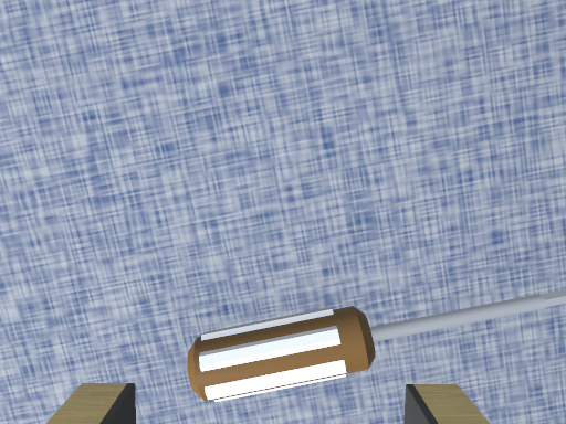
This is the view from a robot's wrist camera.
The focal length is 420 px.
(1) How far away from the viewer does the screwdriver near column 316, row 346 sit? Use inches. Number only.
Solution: 4.9
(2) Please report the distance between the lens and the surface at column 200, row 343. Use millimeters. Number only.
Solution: 131
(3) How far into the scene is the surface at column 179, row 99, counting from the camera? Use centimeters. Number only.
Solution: 13.4
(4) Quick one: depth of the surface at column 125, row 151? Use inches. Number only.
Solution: 5.4
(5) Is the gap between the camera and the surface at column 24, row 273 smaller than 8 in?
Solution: Yes
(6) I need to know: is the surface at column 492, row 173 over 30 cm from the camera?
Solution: No
